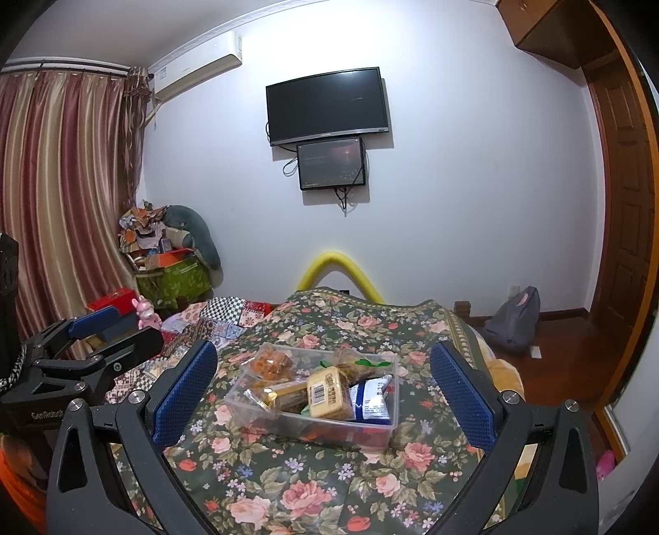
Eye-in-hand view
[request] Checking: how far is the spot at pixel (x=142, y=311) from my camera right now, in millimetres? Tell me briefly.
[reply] Looks like 948 millimetres.
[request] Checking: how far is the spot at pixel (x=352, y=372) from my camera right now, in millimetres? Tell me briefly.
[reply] Looks like 367 millimetres.
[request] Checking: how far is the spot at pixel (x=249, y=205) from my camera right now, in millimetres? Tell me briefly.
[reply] Looks like 1640 millimetres.
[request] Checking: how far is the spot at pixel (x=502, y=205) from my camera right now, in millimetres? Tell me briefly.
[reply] Looks like 1244 millimetres.
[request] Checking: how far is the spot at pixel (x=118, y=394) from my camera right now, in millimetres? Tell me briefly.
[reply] Looks like 588 millimetres.
